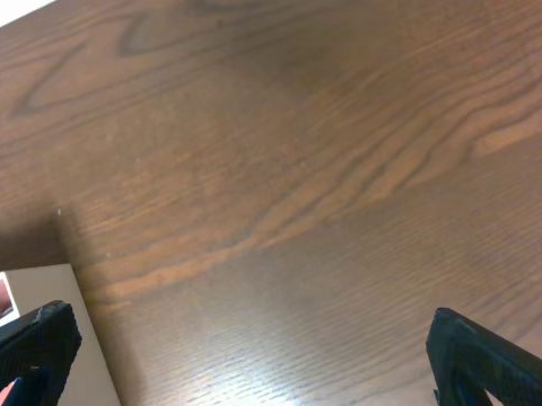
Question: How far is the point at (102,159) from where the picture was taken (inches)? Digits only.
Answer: 14.9

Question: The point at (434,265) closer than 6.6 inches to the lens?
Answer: no

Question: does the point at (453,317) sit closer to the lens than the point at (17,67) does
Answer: yes

